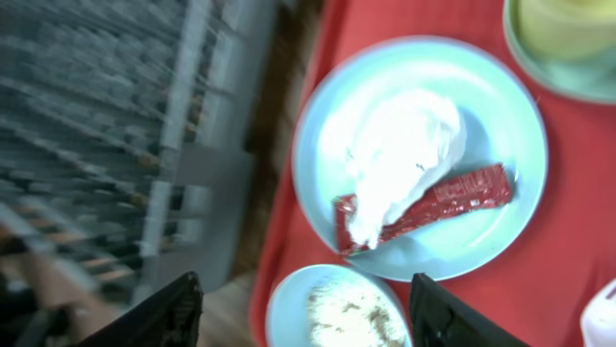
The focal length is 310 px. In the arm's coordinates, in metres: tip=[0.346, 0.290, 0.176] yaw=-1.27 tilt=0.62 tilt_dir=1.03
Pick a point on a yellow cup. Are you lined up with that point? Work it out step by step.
Yellow cup: at (568, 27)
Where the gripper would land if lowered straight down: (396, 223)
Offset right in the image: about 0.093 m
Offset up in the image: about 0.109 m
Image right, in the arm's axes = (cos(yaw), sin(yaw)) = (cos(-1.27), sin(-1.27)) = (0.296, -0.955)
Image up, in the arm's axes = (-sin(yaw), cos(yaw)) = (0.955, 0.296)
Move = offset right * image right + offset up * image up = 0.093 * (0.296, -0.955) + 0.109 * (0.955, 0.296) = (0.132, -0.057) m
Target = tip + move = (0.346, 0.290) + (0.132, -0.057) = (0.478, 0.233) m
Length of the move = sqrt(0.132^2 + (-0.057)^2) = 0.144 m
Lined up (within 0.02 m)? 0.144 >= 0.02, so no
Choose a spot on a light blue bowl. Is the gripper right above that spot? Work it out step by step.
Light blue bowl: at (287, 323)
Where the gripper would land if lowered straight down: (396, 223)
Offset right in the image: about -0.104 m
Offset up in the image: about -0.103 m
Image right, in the arm's axes = (cos(yaw), sin(yaw)) = (cos(-1.27), sin(-1.27)) = (0.296, -0.955)
Image up, in the arm's axes = (-sin(yaw), cos(yaw)) = (0.955, 0.296)
Move = offset right * image right + offset up * image up = -0.104 * (0.296, -0.955) + (-0.103) * (0.955, 0.296) = (-0.129, 0.069) m
Target = tip + move = (0.346, 0.290) + (-0.129, 0.069) = (0.217, 0.359) m
Length of the move = sqrt((-0.129)^2 + 0.069^2) = 0.146 m
Lined up (within 0.02 m)? 0.146 >= 0.02, so no
